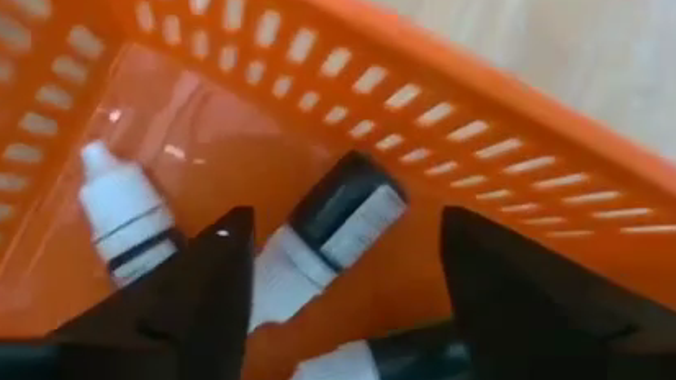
Relative to the gripper's fingertips, the orange basket at (94,18) is positioned 5.5 cm to the left, 3.9 cm up and 2.1 cm forward.
The lateral shift required before the jaws line up with the small bottle at (352,205) is 0.2 cm to the right.
The distance between the camera and the small bottle at (352,205) comes out to 11.8 cm.
